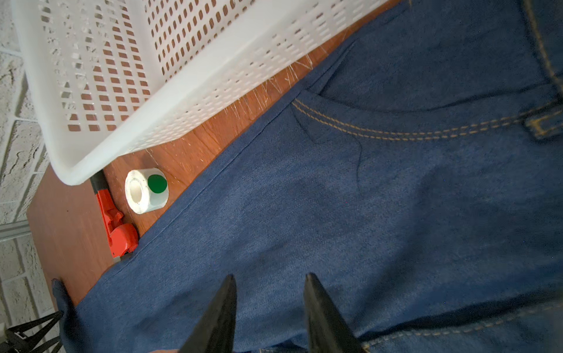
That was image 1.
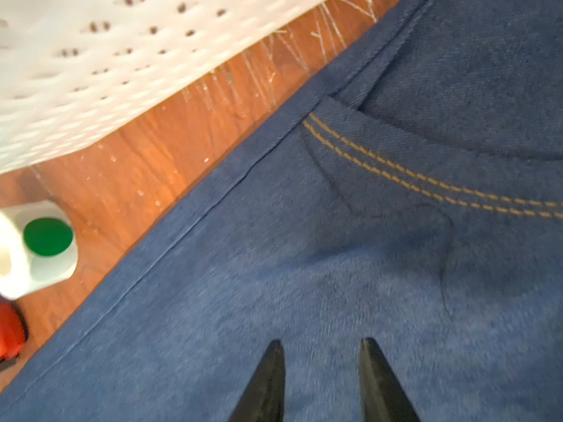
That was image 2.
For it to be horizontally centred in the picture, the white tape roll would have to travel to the right.
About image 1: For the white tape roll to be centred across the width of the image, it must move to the right.
